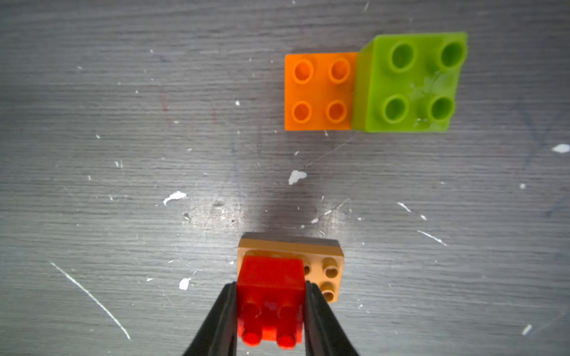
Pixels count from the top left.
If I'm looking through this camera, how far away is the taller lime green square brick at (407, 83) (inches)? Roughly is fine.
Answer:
3 inches
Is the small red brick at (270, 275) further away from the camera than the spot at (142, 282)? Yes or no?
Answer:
no
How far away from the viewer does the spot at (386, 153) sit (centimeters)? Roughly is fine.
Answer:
11 centimeters
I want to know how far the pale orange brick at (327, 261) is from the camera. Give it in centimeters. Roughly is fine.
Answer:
11 centimeters
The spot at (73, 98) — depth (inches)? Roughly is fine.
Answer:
4 inches
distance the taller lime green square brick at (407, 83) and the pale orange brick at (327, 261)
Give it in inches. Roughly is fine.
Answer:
3 inches
